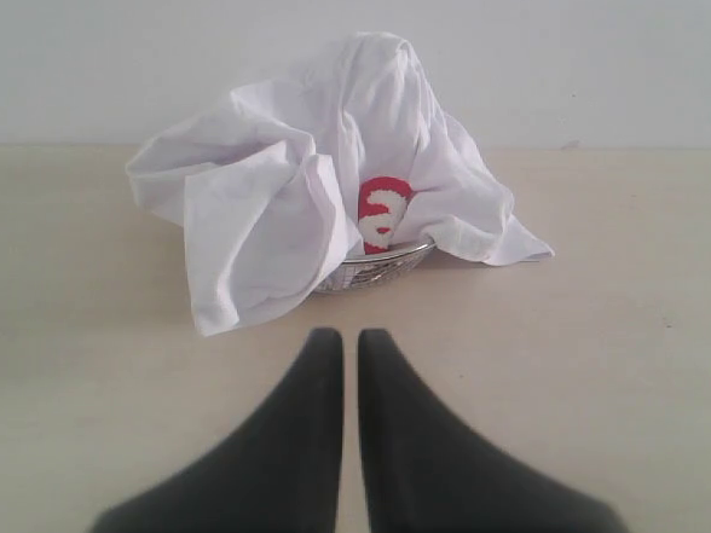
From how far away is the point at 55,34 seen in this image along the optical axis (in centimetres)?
59.5

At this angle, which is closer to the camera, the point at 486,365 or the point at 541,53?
the point at 486,365

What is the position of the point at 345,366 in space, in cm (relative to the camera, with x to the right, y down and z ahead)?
(-0.2, 1.7, 10.1)

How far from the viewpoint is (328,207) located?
1.136 ft

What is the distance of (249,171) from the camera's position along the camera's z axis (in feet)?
1.18

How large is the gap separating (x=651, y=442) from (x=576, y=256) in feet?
0.62

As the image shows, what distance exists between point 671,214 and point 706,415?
0.27 m

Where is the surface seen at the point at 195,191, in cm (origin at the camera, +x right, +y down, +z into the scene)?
(-9.5, -4.4, 34.9)

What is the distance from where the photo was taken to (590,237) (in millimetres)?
534

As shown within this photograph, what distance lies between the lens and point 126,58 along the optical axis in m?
0.61

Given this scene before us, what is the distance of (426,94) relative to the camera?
17.75 inches

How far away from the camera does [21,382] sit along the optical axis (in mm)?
378

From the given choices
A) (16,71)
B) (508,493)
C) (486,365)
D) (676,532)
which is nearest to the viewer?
(508,493)

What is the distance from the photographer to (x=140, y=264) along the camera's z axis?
482 millimetres

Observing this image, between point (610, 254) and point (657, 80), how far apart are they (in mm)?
283

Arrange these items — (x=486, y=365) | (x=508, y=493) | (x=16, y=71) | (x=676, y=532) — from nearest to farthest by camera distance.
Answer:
(x=508, y=493) < (x=676, y=532) < (x=486, y=365) < (x=16, y=71)

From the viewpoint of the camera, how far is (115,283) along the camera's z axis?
18.13 inches

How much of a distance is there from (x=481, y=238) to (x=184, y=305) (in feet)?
0.73

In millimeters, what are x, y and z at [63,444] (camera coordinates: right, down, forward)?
(-164, 100, 344)

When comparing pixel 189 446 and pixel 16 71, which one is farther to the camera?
pixel 16 71

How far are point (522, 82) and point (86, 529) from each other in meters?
0.58

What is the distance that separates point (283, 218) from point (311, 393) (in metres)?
0.28

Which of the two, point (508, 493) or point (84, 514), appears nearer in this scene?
point (508, 493)
